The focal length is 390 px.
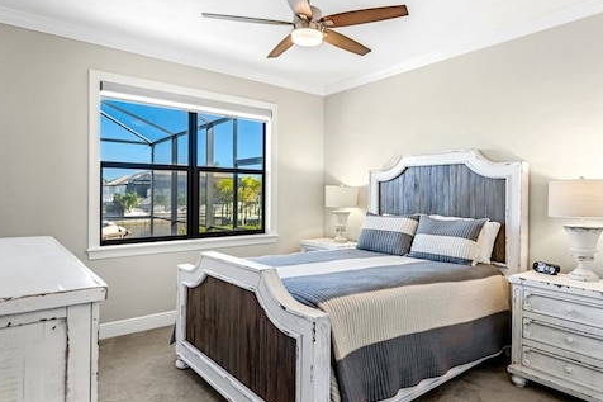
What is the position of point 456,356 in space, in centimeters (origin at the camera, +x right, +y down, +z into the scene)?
(96, 96, 236)

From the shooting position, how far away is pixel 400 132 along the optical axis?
398 cm

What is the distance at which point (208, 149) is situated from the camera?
13.8ft

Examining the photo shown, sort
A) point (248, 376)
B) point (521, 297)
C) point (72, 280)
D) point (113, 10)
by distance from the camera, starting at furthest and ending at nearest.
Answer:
point (113, 10) → point (521, 297) → point (248, 376) → point (72, 280)

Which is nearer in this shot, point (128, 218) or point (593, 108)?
point (593, 108)

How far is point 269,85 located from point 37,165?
7.67 ft

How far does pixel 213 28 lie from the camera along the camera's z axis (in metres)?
3.22

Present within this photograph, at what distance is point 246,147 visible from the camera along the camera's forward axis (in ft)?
14.8

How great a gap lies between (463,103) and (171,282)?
10.4ft

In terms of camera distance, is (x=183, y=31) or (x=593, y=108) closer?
(x=593, y=108)

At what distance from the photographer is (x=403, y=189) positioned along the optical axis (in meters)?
3.82

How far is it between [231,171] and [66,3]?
6.64 feet

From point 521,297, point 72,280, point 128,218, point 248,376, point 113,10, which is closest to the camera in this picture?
point 72,280

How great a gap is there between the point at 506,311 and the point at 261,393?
74.0 inches

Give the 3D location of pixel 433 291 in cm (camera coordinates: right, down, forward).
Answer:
(80, 54, 232)

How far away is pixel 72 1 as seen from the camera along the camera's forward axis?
9.43ft

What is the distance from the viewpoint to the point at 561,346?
2286mm

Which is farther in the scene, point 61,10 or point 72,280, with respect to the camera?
point 61,10

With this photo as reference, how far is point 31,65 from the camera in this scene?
3.18 meters

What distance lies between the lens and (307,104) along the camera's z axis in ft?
15.8

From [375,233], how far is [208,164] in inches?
75.0

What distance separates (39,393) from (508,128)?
3298 mm

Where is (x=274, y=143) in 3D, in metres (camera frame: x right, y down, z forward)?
(-0.30, -0.65, 4.52)
